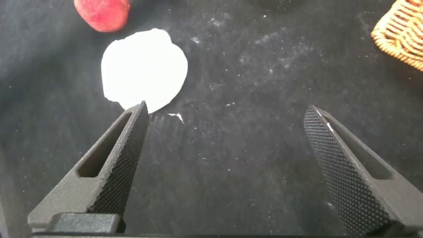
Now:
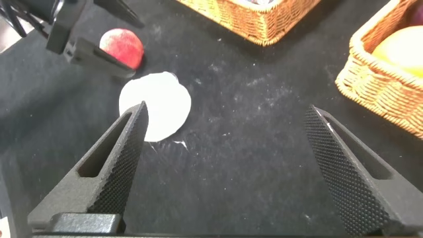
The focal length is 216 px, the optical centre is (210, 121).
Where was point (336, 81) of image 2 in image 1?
[373, 33]
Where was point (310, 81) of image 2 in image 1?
[337, 35]
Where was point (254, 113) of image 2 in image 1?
[264, 77]
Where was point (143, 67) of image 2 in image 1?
[129, 24]
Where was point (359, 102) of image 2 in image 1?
[405, 59]
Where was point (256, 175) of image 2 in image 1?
[267, 153]
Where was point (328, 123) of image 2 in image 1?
on the gripper
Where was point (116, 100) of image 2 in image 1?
[101, 66]
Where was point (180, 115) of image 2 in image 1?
[175, 82]
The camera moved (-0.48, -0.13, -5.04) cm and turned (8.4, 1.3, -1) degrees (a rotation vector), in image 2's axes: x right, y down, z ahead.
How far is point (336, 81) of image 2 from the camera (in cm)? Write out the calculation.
In image 1: (373, 33)
Lens distortion: small
With the camera's turn undone = (373, 33) rotated by (-8.4, -1.3, 1) degrees = (359, 72)
Disparity in x = 359 - 336 = 23 px
Pixels from centre = 359 - 210 = 149 px
Depth = (focal length × move right - pixels from centre × move ahead) / disparity = (216 × (-0.48) - 149 × (-5.04)) / 23 = (-103.68 - (-750.96)) / 23 = 647.28 / 23 = 28.1 cm
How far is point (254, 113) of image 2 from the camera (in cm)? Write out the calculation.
In image 1: (264, 77)
Lens distortion: small
With the camera's turn undone = (264, 77) rotated by (-8.4, -1.3, 1) degrees = (258, 110)
Disparity in x = 258 - 254 = 4 px, too small to triangulate
Depth ≈ 28.9 cm
